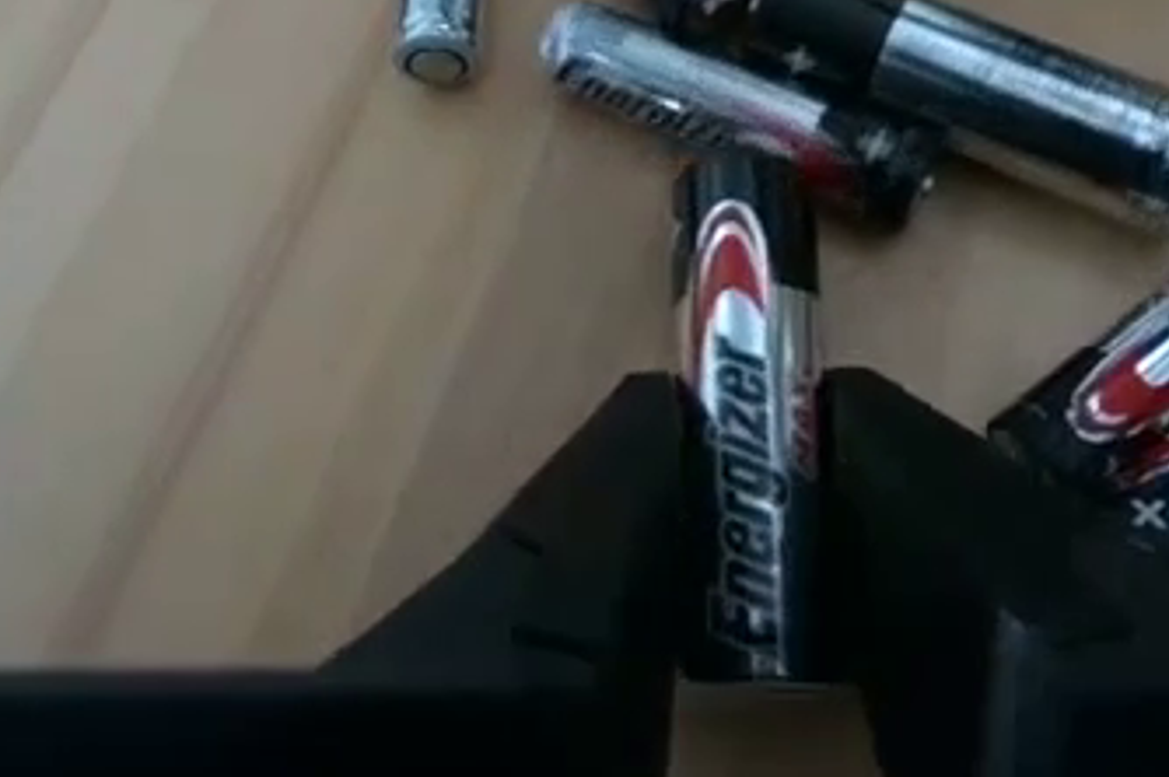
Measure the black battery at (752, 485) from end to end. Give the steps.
Real span: about 4.5 cm
Endpoints: (747, 151), (756, 683)
Span in the image = sqrt((756 - 747)^2 + (683 - 151)^2) = 532 px
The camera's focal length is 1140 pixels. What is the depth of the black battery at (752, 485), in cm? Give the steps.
Distance from the camera = focal length * real span / span in the image = 1140 * 4.5 / 532 = 9.6 cm
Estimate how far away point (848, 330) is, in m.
0.115
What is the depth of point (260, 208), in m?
0.125
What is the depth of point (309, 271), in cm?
12.2
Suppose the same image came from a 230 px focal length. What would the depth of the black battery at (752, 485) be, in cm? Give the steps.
Distance from the camera = focal length * real span / span in the image = 230 * 4.5 / 532 = 1.9 cm
